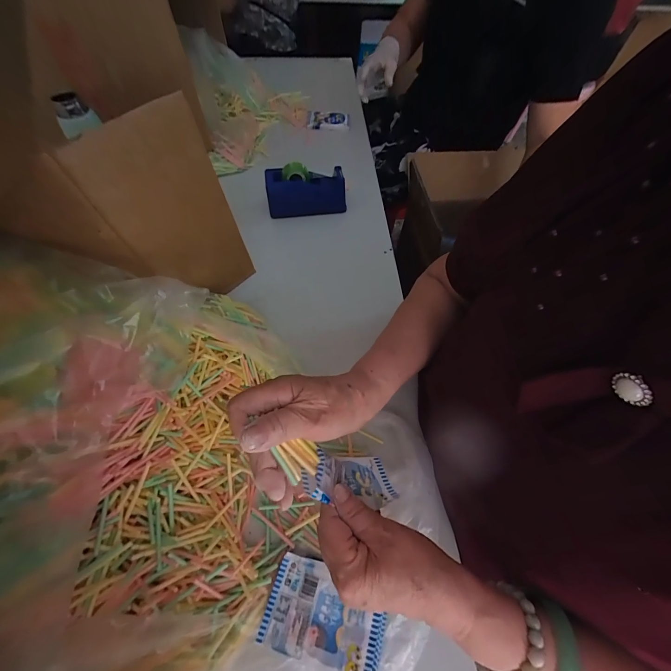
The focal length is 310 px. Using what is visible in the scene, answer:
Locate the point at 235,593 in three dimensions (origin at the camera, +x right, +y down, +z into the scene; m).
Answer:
(-0.099, 0.255, 0.303)

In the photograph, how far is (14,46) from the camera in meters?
0.188

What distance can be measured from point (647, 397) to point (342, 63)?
1202 mm

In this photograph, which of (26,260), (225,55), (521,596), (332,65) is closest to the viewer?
(521,596)

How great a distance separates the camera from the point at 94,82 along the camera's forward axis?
1.819ft

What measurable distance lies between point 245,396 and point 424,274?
28.9cm

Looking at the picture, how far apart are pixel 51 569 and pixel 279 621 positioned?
0.198 m

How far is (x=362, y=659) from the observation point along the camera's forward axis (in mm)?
273

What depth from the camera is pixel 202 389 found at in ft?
1.252

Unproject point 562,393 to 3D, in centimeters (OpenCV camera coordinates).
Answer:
(14.9, 3.8, 20.2)

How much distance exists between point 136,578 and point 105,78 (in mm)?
768

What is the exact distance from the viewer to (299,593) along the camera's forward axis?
0.982ft

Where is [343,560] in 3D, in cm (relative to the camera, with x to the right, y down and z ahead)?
(0.6, 16.6, 22.6)

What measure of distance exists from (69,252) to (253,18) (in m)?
1.181

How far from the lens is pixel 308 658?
0.271m

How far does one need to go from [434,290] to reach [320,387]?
0.217m

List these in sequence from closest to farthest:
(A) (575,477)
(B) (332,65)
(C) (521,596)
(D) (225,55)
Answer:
(A) (575,477), (C) (521,596), (D) (225,55), (B) (332,65)

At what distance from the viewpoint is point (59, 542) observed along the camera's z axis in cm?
26.3

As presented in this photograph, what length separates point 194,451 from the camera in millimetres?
355

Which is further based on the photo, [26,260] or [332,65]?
[332,65]

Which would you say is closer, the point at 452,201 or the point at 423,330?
the point at 423,330

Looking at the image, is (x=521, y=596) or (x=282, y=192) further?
(x=282, y=192)

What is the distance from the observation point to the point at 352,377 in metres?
0.277
